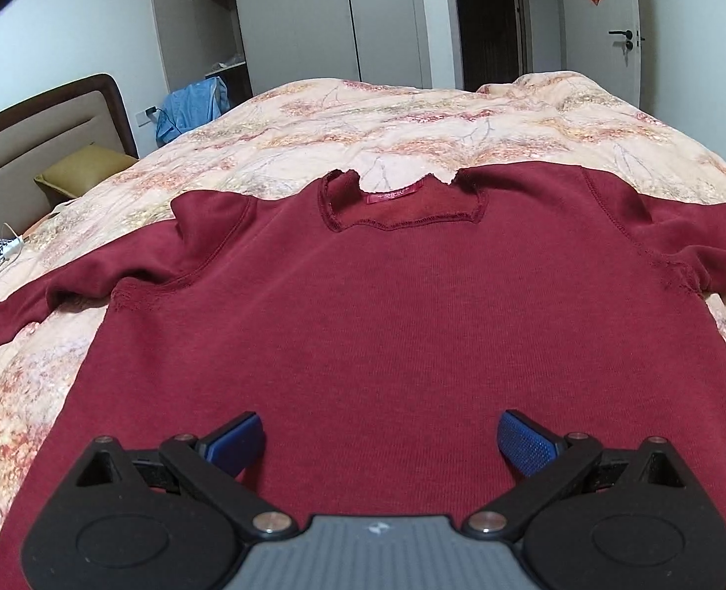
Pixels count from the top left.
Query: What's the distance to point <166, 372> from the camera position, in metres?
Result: approx. 0.176 metres
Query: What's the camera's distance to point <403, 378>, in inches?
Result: approx. 6.1 inches
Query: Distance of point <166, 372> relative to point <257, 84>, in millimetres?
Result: approx. 2806 millimetres
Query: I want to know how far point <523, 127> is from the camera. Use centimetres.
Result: approx. 51.6 centimetres
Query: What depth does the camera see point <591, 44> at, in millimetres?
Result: approx. 1547 millimetres
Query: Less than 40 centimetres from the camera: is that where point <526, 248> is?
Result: yes
